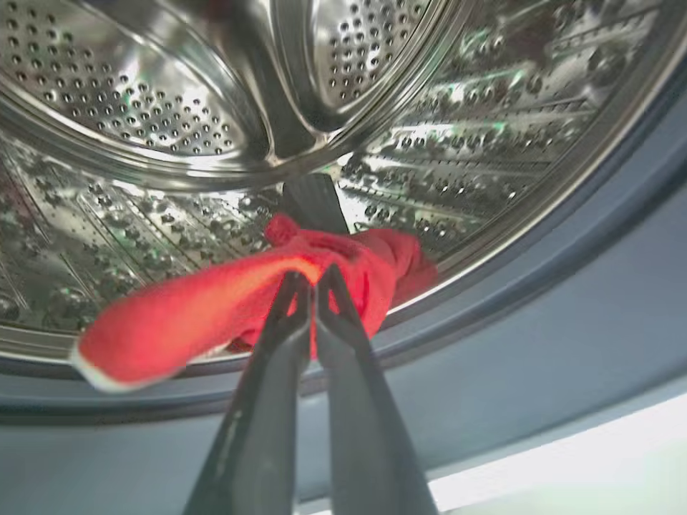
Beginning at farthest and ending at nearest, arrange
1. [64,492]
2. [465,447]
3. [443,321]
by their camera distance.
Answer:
[443,321] → [465,447] → [64,492]

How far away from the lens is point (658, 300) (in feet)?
0.472

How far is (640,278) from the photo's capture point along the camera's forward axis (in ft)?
0.496

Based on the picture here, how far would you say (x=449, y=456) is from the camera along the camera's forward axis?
0.176m

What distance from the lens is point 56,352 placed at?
16.3 centimetres

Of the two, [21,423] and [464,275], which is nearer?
[21,423]

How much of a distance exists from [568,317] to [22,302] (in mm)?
268

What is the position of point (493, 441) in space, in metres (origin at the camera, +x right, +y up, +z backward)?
(0.071, -0.088, -0.172)

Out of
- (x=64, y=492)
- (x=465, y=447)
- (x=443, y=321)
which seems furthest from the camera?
(x=443, y=321)

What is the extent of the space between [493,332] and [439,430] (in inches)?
2.32

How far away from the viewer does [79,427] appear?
0.503 feet

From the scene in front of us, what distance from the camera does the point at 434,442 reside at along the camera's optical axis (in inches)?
7.17

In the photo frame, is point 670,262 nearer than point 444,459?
Yes

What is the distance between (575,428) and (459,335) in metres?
0.068

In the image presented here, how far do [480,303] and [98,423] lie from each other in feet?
0.684

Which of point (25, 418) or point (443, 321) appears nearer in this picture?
point (25, 418)

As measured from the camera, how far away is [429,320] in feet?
0.729

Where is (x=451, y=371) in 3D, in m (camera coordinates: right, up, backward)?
(0.059, -0.063, -0.200)

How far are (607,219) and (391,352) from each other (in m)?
0.131

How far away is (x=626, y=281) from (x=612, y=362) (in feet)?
0.115

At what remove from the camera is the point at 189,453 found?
0.570ft

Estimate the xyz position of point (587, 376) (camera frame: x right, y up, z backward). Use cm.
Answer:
(10.7, -5.3, -16.0)

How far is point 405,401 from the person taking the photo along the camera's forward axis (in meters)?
0.198
